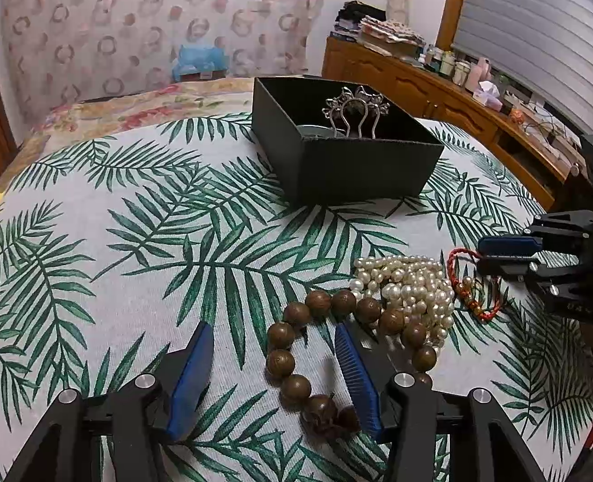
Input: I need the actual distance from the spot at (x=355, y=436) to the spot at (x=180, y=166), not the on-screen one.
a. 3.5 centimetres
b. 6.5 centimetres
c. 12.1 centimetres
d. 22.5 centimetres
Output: d
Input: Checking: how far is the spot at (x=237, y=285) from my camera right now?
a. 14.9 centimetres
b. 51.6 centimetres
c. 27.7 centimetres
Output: a
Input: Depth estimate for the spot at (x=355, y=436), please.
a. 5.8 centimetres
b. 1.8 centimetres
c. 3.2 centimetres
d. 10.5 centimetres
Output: d
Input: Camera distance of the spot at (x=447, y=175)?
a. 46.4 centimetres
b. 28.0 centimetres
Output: b
